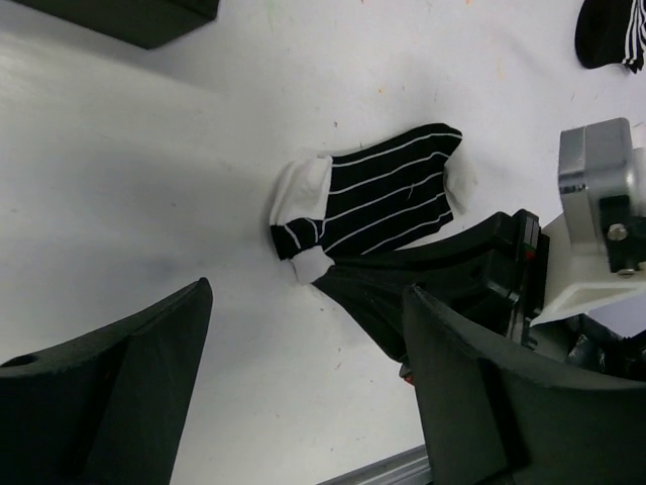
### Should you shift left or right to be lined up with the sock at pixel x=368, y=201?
Going by the photo, right.

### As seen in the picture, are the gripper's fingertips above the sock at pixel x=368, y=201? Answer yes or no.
No.

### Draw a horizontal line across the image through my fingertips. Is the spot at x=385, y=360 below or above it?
The spot at x=385, y=360 appears below the fingertips in the image.

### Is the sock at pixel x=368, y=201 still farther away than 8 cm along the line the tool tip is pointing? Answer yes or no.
Yes

